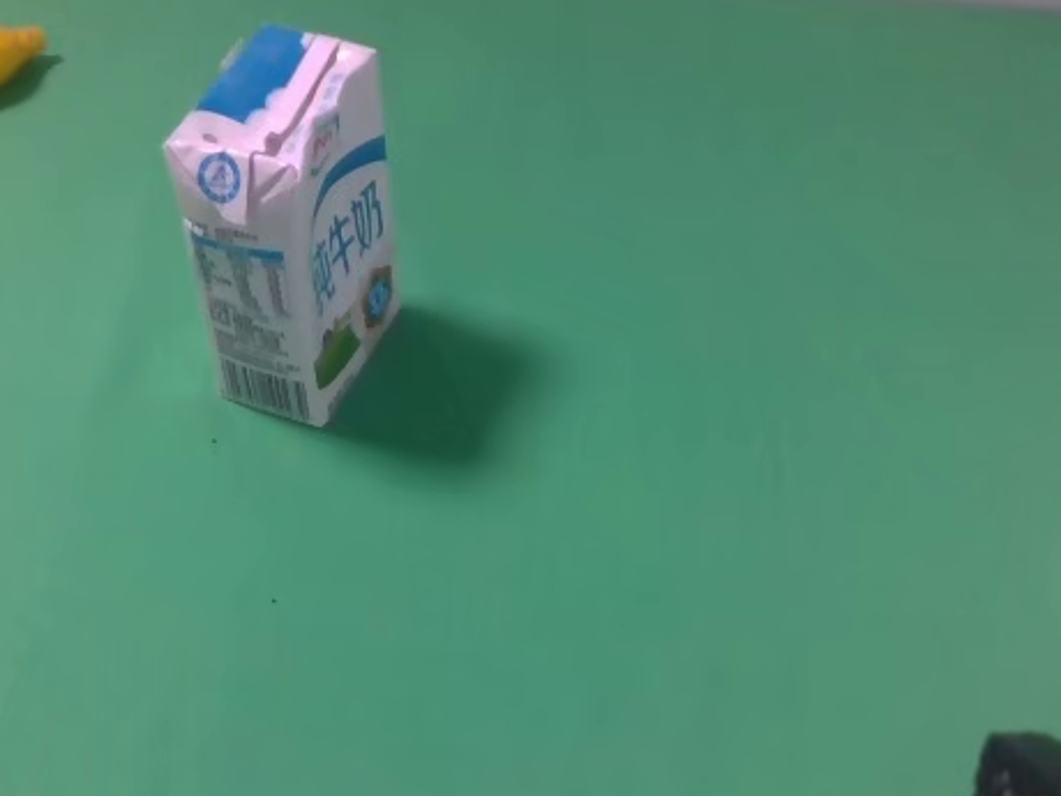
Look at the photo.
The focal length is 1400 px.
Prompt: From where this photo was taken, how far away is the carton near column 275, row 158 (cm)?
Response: Around 40.6 centimetres

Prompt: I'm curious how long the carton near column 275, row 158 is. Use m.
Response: Around 0.127 metres

